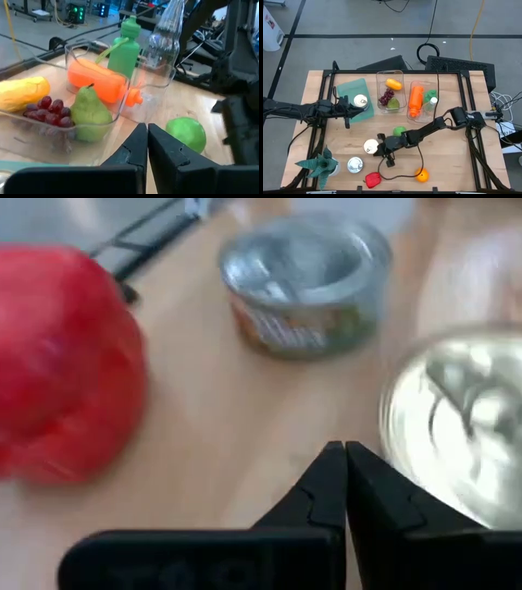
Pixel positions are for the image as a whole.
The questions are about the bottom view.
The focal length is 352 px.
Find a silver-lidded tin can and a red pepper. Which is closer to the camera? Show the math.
Silver-lidded tin can: at (514, 431), depth ≈ 13.3 cm
Red pepper: at (47, 361), depth ≈ 10.5 cm
Depths: 10.5 < 13.3
Answer: red pepper
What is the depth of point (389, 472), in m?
0.081
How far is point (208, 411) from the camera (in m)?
0.156
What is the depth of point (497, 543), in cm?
3.4
